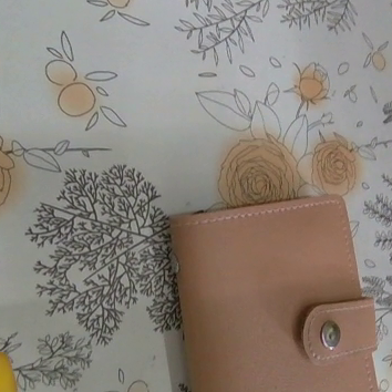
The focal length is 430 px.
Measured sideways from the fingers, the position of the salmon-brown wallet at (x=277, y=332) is 0.019 metres right.
